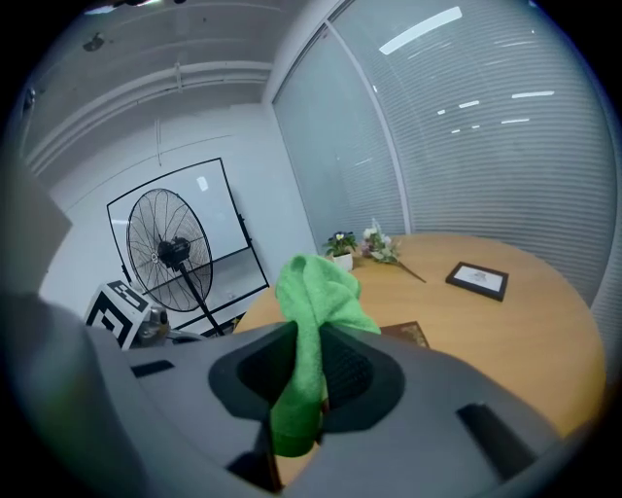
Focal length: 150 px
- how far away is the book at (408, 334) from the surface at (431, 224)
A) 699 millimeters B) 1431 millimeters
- A
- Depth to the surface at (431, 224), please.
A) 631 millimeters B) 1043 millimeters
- A
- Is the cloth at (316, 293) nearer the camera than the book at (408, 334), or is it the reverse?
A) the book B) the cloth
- B
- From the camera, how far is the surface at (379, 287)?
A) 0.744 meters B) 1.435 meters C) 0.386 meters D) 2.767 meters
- C
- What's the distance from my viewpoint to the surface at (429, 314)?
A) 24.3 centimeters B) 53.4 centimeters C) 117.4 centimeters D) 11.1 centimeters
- A
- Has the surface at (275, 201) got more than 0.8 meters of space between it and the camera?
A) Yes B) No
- A
